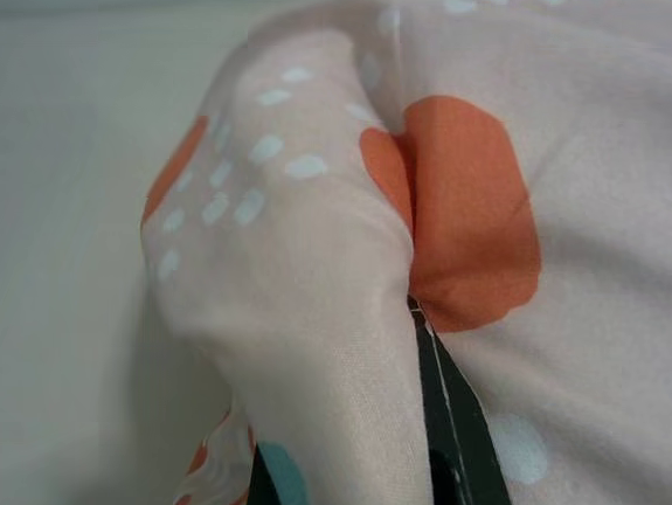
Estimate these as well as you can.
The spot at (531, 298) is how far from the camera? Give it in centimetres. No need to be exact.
9

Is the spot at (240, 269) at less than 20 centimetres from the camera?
Yes.

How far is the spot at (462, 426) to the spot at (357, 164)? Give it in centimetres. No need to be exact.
6

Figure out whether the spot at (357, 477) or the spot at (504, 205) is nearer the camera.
spot at (357, 477)

